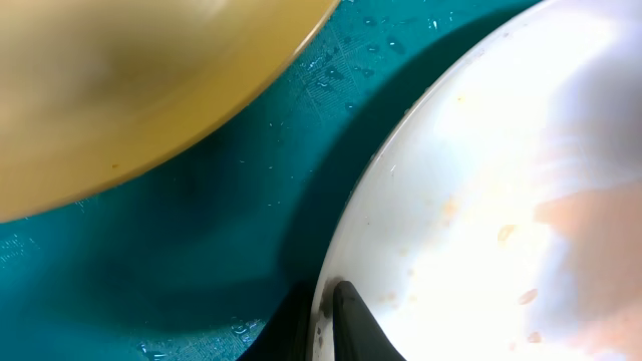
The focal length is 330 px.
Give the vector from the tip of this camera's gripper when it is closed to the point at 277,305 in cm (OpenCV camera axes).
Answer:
(-1.3, 0.3, 0.1)

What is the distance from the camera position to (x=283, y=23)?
0.07 metres

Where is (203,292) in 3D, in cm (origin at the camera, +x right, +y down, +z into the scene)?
(-3.3, 3.1, 9.0)

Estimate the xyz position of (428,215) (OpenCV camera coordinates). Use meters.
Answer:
(0.033, 0.010, 0.100)

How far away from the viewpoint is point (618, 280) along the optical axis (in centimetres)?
12.9

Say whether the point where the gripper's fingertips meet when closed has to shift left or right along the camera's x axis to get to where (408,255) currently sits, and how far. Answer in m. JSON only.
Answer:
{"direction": "right", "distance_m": 0.028}

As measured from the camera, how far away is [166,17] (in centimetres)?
7.2

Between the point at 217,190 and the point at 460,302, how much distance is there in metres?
0.09

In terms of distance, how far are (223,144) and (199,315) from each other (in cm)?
4.9

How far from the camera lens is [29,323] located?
8.2 cm

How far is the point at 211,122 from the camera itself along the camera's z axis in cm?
7.2

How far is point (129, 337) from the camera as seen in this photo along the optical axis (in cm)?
8.8

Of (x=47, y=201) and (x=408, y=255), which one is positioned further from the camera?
(x=408, y=255)

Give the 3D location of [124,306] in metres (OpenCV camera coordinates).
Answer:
(-0.053, 0.033, 0.086)

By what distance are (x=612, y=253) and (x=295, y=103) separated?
134 mm

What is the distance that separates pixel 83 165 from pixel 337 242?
63mm

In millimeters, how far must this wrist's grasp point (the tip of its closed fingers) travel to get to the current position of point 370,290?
16

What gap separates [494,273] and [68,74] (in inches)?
5.28

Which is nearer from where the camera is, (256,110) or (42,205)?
(42,205)

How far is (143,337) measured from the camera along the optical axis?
8.9 centimetres

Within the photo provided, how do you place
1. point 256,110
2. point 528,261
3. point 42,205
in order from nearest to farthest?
1. point 42,205
2. point 256,110
3. point 528,261

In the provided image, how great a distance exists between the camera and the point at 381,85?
0.292 feet

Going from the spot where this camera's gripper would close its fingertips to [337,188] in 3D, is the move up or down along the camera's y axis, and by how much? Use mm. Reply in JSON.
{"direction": "up", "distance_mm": 32}

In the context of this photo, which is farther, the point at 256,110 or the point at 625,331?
the point at 625,331

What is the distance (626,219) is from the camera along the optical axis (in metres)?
0.12

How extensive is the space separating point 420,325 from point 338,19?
0.10 meters

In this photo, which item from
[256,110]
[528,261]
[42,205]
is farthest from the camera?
[528,261]
